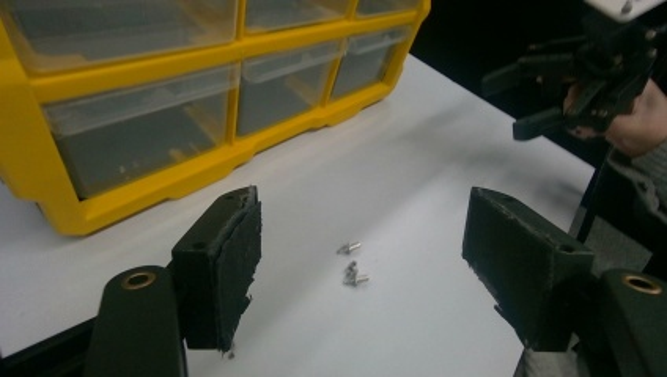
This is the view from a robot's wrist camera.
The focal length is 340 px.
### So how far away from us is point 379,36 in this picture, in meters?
I'd say 0.346m.

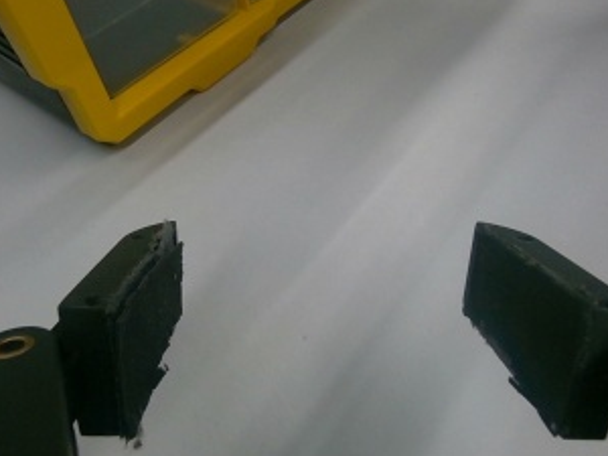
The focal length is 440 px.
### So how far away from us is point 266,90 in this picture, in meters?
I'd say 0.287m.

